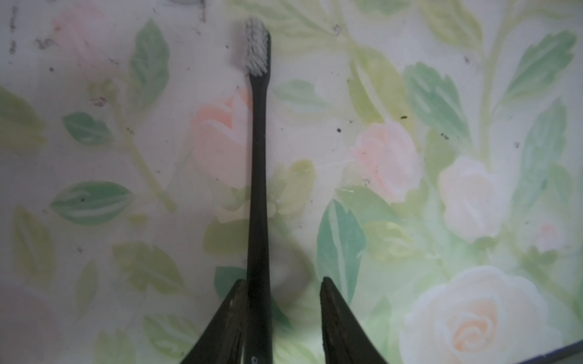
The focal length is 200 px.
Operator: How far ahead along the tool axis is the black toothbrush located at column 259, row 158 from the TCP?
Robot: Estimated 0.030 meters.
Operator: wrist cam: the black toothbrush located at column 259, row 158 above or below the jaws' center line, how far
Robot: Move 0.051 meters up.
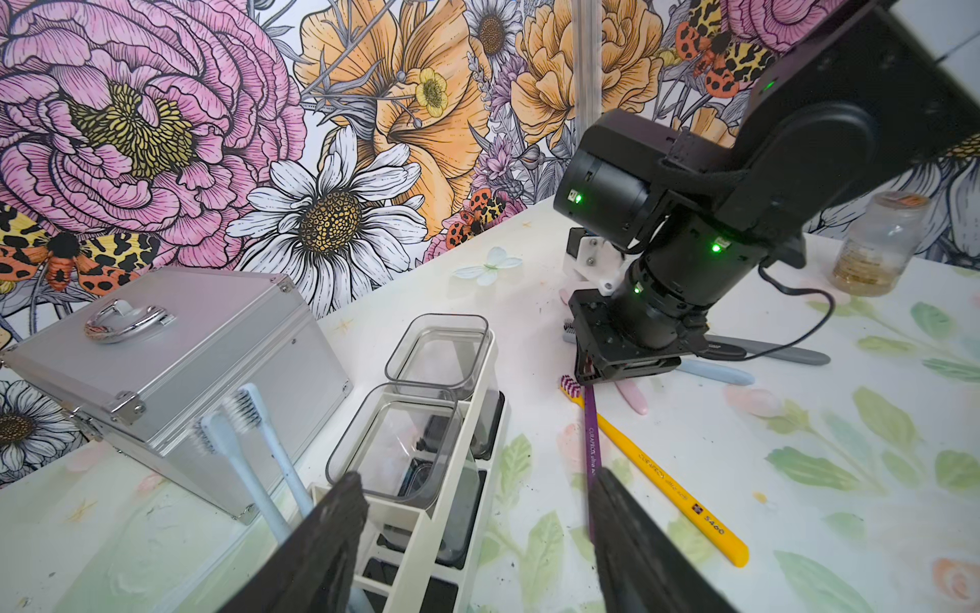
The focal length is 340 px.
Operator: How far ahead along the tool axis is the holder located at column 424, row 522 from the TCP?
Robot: Estimated 0.051 meters.
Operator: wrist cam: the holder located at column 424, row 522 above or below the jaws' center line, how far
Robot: Move 0.096 meters down.
